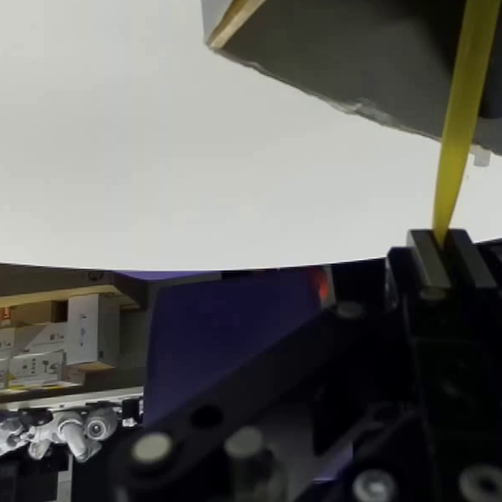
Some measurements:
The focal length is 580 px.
Input: What's the range from the camera to the box at [92, 309], in feet? A rough figure will do. Number only.
Output: 6
Input: teleop here, will the box at [92, 309] fit between the pads at 0.3 feet open?
Output: No
